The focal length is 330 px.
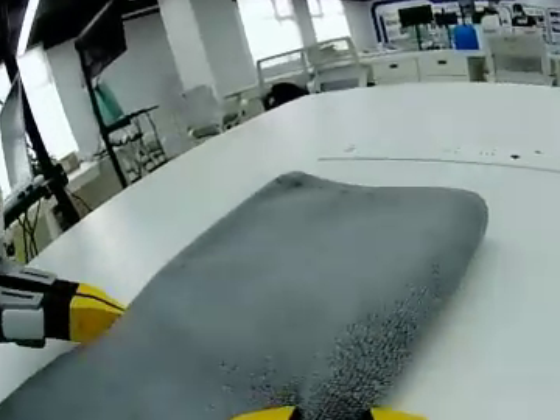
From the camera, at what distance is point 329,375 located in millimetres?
111

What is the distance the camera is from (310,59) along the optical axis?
8.957 feet

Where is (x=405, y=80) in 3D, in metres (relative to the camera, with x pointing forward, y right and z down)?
(2.388, 0.957, -1.081)

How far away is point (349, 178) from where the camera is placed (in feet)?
1.087

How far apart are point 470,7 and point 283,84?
4.300 metres

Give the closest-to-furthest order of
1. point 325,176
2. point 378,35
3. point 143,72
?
point 325,176 → point 143,72 → point 378,35

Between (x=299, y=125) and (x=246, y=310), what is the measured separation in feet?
1.732

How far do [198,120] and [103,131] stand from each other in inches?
72.48

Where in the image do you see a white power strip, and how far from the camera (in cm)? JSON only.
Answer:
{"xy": [453, 157], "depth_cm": 30.9}

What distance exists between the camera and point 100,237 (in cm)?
44.0

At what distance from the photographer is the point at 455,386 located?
0.354 ft

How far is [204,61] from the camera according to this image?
402.3 cm

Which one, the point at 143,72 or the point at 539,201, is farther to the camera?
the point at 143,72

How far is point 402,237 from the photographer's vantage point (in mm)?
170

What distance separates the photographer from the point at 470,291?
150 mm

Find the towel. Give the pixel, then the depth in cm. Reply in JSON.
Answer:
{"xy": [274, 274], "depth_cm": 18.3}

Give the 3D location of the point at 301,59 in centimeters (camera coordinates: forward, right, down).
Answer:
(275.6, 15.0, -135.7)

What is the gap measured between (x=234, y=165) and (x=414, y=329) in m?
0.419

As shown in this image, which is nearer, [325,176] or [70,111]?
[325,176]
